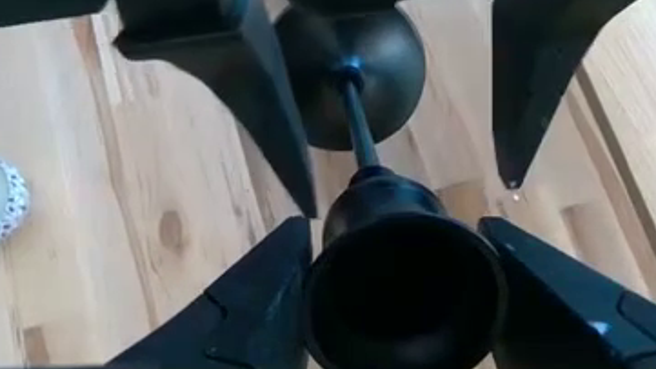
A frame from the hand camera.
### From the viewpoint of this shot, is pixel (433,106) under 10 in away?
No

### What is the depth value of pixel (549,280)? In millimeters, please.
78 mm or so.

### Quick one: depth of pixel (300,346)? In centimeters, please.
About 9.2 cm.

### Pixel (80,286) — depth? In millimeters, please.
Depth: 426 mm.

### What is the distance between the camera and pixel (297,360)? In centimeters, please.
About 8.8 cm from the camera.

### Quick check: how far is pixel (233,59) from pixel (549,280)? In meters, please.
The distance is about 0.094 m.

